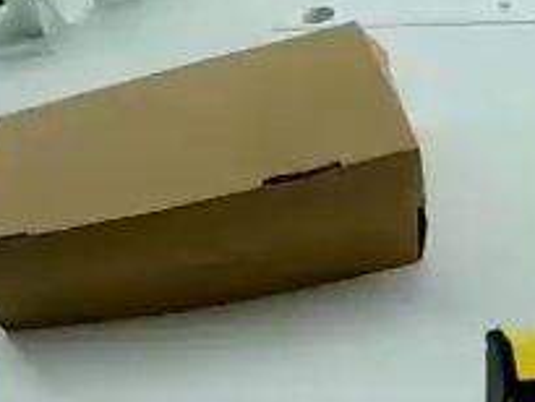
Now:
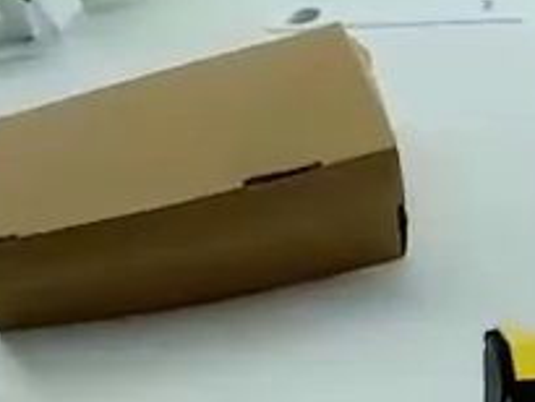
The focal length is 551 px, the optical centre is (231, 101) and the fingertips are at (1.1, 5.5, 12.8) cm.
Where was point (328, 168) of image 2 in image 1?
[347, 168]
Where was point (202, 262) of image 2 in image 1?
[215, 263]
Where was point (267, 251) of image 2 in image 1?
[282, 253]
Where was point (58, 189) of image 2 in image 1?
[69, 187]
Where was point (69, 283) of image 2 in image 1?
[78, 282]
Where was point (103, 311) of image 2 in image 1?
[111, 312]
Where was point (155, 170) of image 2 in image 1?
[169, 169]
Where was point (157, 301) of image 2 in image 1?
[168, 302]
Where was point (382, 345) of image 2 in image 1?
[397, 349]
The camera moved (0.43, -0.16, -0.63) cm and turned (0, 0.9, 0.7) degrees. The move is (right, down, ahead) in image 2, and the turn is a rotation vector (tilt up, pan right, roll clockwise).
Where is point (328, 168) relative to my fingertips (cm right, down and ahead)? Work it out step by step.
Match in image 1: (347, 168)
Lens distortion: too large to triangulate
Estimated depth ~ 27.4 cm
Right of the camera = (x - centre x) * depth / focal length = (328 - 231) * 27.4 / 551 = 4.8 cm
Down from the camera = (y - centre y) * depth / focal length = (168 - 101) * 27.4 / 551 = 3.3 cm
Offset = (right, down, depth) - fingertips = (4.8, 3.3, 27.4) - (1.1, 5.5, 12.8) = (3.7, -2.2, 14.6) cm
Is that point where the fingertips would close? no
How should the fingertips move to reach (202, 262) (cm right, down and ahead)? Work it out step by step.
Match in image 1: (215, 263)
Lens distortion: small
With the camera's turn undone = (215, 263) rotated by (0, -0.9, -0.7) degrees = (208, 263)
Parallax in x = 208 - 202 = 6 px, too small to triangulate
Estimated depth ~ 31.2 cm
Right of the camera ~ -1.7 cm
Down from the camera ~ 9.4 cm
Offset = (right, down, depth) - fingertips = (-1.7, 9.4, 31.2) - (1.1, 5.5, 12.8) = (-2.8, 3.9, 18.4) cm
Is that point where the fingertips would close? no
